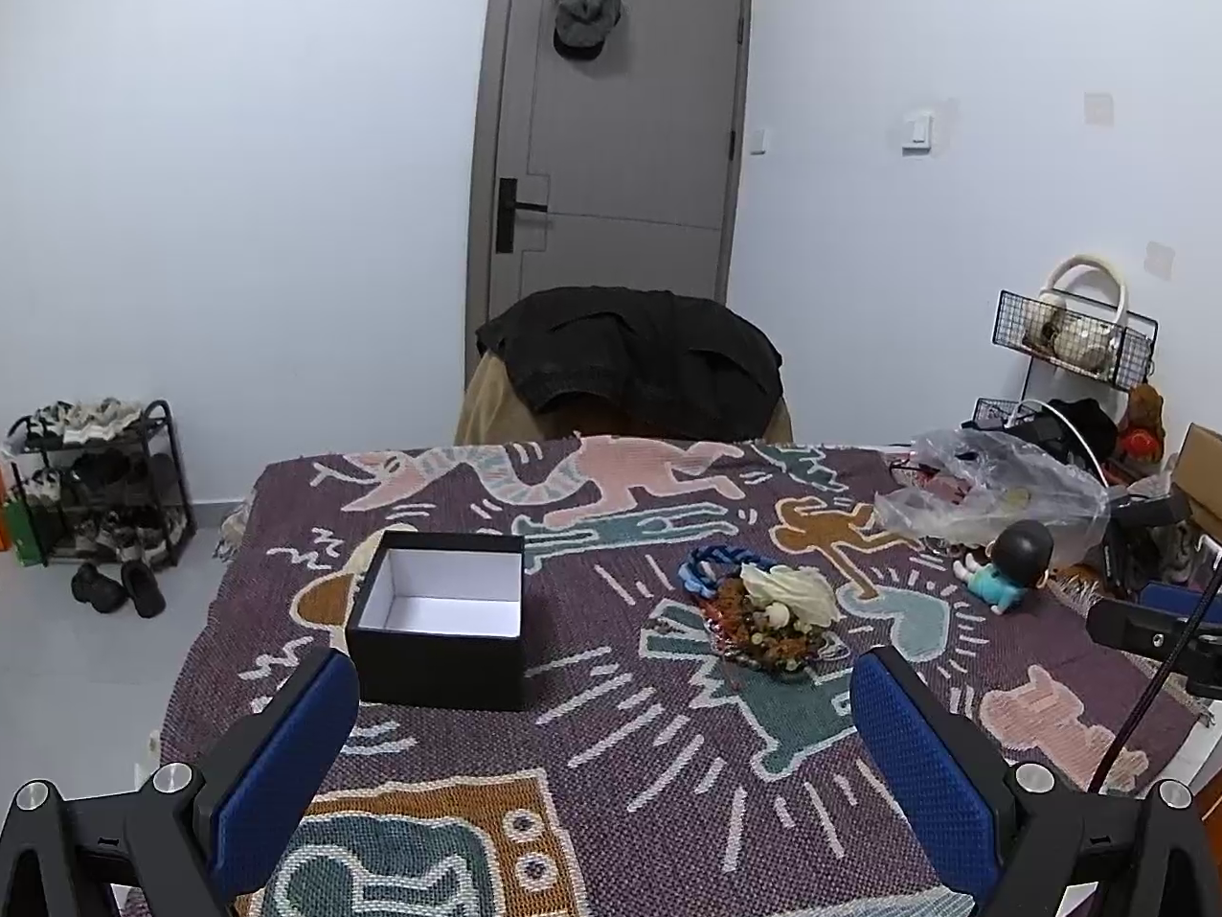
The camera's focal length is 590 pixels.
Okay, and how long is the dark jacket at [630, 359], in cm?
49.2 cm
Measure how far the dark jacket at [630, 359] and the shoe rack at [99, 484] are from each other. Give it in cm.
170.2 cm
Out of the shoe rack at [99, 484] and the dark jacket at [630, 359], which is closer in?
the dark jacket
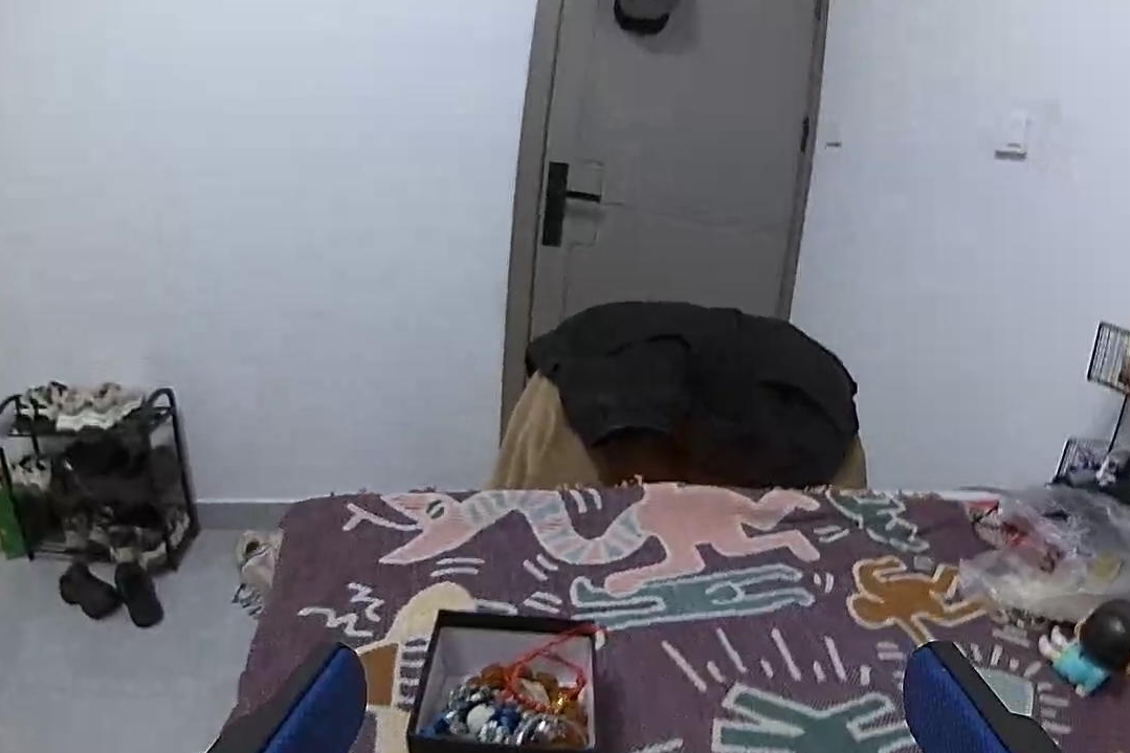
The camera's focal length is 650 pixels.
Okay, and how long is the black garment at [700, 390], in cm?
49.2 cm
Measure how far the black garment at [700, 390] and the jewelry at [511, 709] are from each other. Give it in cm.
60.7 cm
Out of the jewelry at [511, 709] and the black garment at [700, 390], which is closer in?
the jewelry
